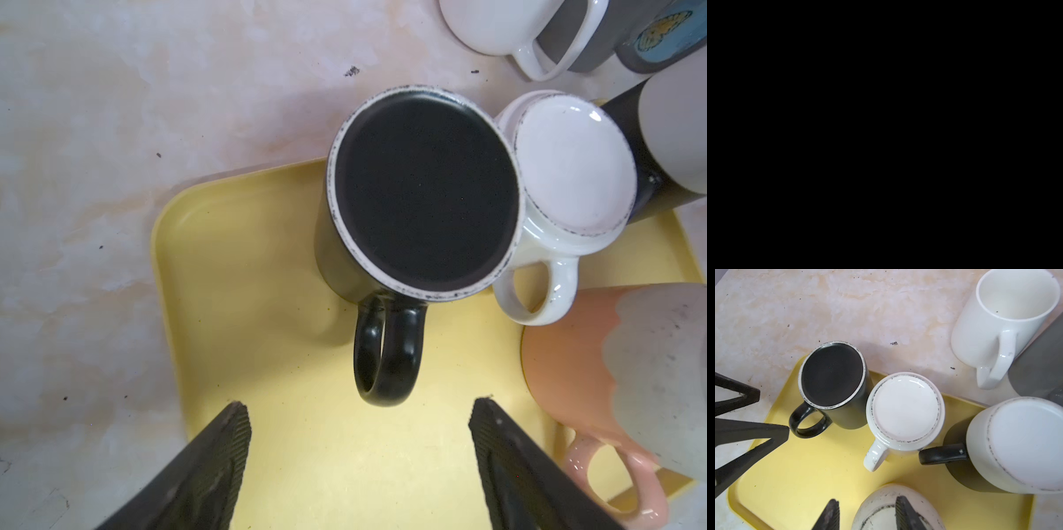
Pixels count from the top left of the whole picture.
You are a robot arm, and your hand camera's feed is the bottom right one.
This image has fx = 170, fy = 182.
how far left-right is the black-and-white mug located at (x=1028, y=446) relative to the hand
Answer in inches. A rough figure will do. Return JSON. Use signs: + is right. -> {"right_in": 5}
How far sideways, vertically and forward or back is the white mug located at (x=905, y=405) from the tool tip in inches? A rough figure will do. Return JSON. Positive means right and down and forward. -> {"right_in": 2, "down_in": 0, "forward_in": 4}
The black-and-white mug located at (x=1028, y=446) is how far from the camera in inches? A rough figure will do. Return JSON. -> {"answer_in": 5}
